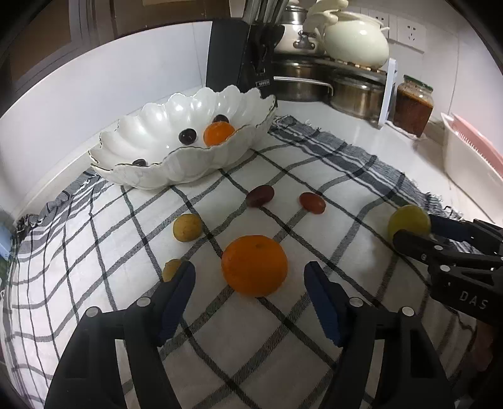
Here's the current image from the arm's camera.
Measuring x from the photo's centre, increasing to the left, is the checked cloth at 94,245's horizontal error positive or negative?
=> positive
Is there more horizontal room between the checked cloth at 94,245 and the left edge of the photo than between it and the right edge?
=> no
